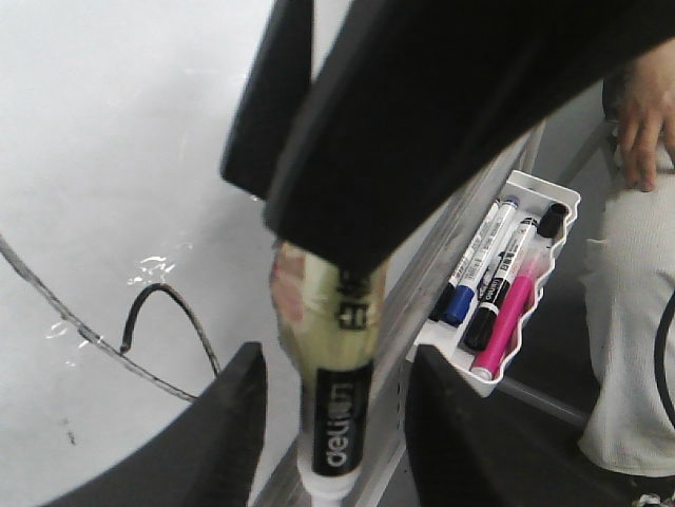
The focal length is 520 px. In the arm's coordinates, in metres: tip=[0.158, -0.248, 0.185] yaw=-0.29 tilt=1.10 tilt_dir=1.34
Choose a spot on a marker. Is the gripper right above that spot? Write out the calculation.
Marker: at (338, 401)
Spot straight below the gripper: (336, 380)
Gap right in the image: about 0.002 m
Gap up in the image: about -0.012 m
Image right, in the arm's axes = (cos(yaw), sin(yaw)) = (cos(-0.29), sin(-0.29)) = (0.958, -0.286)
Image up, in the arm's axes = (-sin(yaw), cos(yaw)) = (0.286, 0.958)
Move = gap right * image right + gap up * image up = 0.002 * (0.958, -0.286) + (-0.012) * (0.286, 0.958) = (-0.002, -0.012) m
New position = tip + move = (0.158, -0.248) + (-0.002, -0.012) = (0.156, -0.260) m
Length of the move = sqrt((-0.002)^2 + (-0.012)^2) = 0.012 m
Lined up (within 0.02 m)? 0.012 < 0.02, so yes
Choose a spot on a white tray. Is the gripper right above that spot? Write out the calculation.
White tray: at (486, 385)
Spot straight below the gripper: (336, 380)
Gap right in the image: about 0.084 m
Gap up in the image: about 0.110 m
Image right, in the arm's axes = (cos(yaw), sin(yaw)) = (cos(-0.29), sin(-0.29)) = (0.958, -0.286)
Image up, in the arm's axes = (-sin(yaw), cos(yaw)) = (0.286, 0.958)
Move = gap right * image right + gap up * image up = 0.084 * (0.958, -0.286) + 0.110 * (0.286, 0.958) = (0.112, 0.081) m
New position = tip + move = (0.158, -0.248) + (0.112, 0.081) = (0.270, -0.167) m
Length of the move = sqrt(0.112^2 + 0.081^2) = 0.138 m
Lined up (within 0.02 m)? 0.138 >= 0.02, so no
